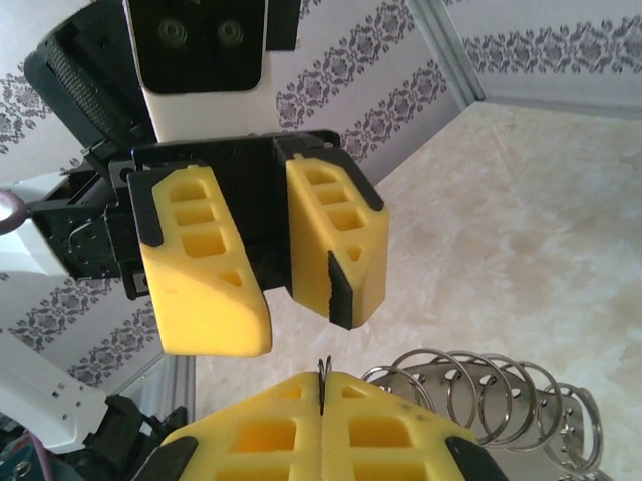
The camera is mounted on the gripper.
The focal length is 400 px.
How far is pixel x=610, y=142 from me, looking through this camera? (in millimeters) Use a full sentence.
Pixel x=610, y=142 appears at a camera distance of 465 mm.

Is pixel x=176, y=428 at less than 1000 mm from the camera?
yep

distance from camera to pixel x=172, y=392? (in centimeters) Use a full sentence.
In this image, the depth of pixel x=172, y=392 is roughly 68.4 cm.

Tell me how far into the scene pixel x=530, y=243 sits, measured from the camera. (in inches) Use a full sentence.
From the viewpoint of this photo, pixel x=530, y=243 is 17.2 in away.

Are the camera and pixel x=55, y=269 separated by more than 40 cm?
nope

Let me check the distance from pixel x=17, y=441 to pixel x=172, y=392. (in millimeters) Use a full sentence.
The vector from pixel x=17, y=441 to pixel x=172, y=392 has a length of 334 mm.

